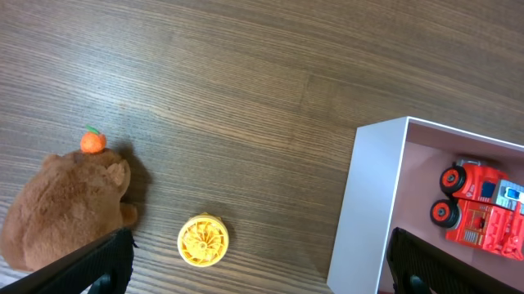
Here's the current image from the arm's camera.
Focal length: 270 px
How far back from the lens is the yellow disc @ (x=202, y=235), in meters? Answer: Looks like 0.268 meters.
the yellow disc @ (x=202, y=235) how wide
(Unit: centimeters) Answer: Somewhere near 5.2 centimeters.
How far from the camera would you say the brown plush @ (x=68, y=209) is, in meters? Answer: It's about 0.203 meters away.
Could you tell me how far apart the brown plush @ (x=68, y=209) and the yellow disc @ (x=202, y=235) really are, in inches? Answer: I'd say 4.6 inches.
